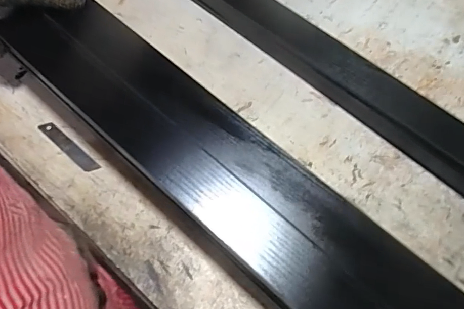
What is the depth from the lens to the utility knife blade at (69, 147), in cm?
49.4
